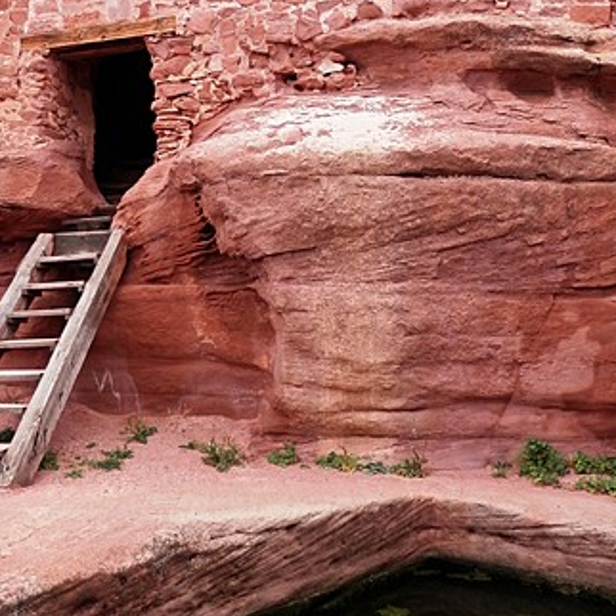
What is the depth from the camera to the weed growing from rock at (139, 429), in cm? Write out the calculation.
Edges: (125, 430), (157, 430)
Actual span across the line of sight: about 24.6 cm
Apparent span = 157 - 125 = 32 px
Focal length: about 930 px
Distance from the camera = focal length * actual span / apparent span = 930 * 24.6 / 32 = 714.9 cm
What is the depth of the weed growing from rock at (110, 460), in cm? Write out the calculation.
Edges: (88, 464), (133, 455)
Actual span across the line of sight: about 33.0 cm
Apparent span = sqrt((133 - 88)^2 + (464 - 455)^2) = 46 px
Distance from the camera = focal length * actual span / apparent span = 930 * 33.0 / 46 = 667.2 cm
